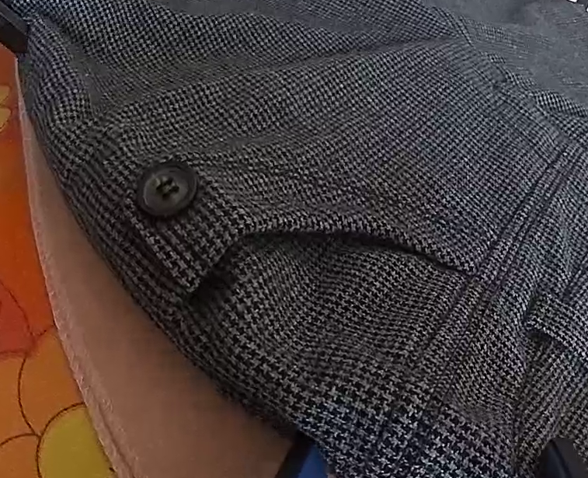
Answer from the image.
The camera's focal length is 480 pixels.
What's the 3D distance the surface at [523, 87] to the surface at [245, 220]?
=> approx. 7.3 inches
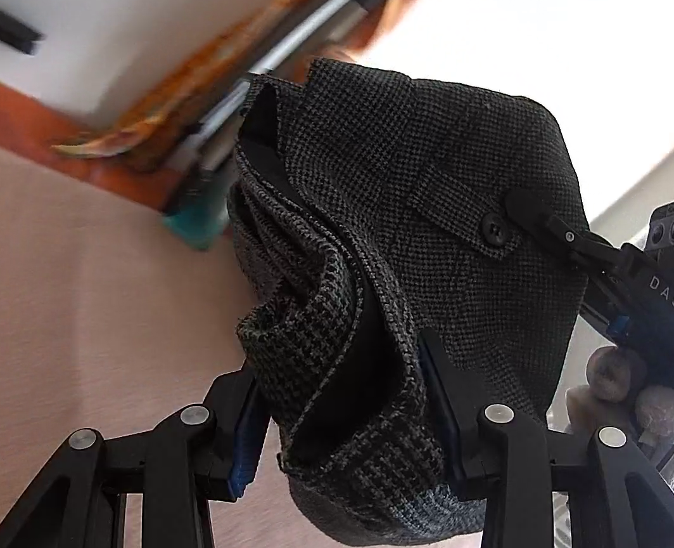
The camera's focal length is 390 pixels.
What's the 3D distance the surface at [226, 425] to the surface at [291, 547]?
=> approx. 9.1 inches
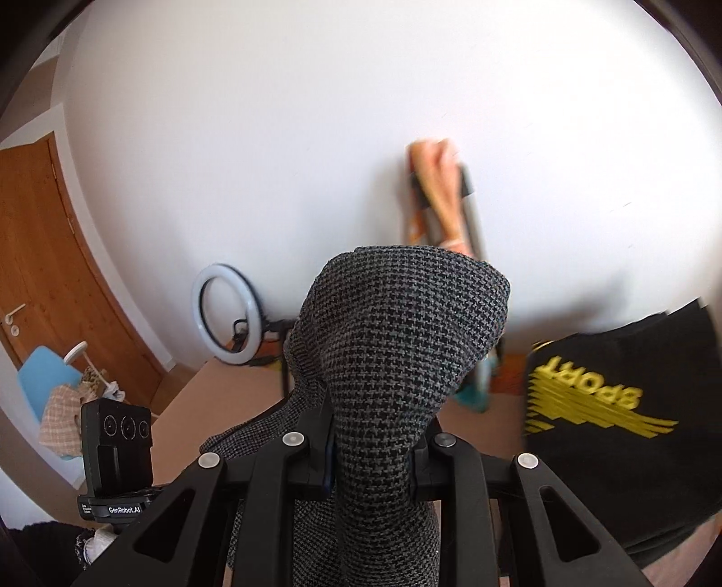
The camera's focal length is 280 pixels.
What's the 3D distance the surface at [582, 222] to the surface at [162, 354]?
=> approx. 79.2 inches
